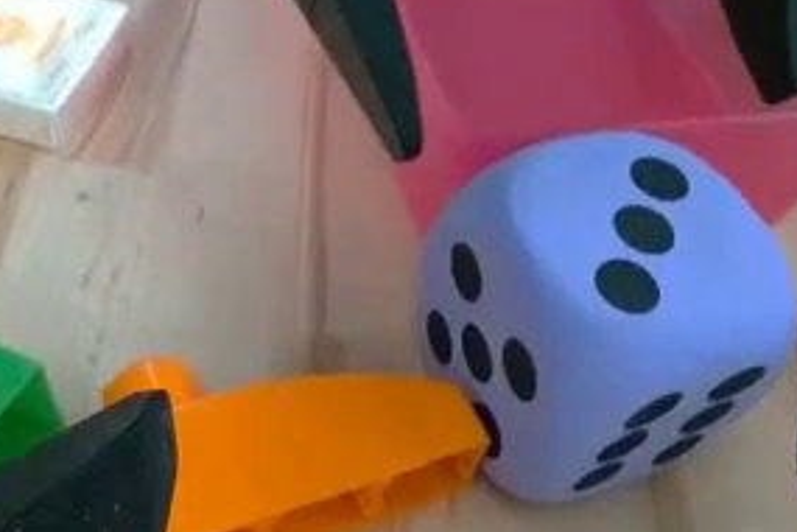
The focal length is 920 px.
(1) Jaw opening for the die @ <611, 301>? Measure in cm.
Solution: 9.2 centimeters
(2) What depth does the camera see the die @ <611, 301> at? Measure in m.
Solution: 0.218 meters
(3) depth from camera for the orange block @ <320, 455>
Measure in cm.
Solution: 23.7 centimeters
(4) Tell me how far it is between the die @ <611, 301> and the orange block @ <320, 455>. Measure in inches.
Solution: 3.3 inches
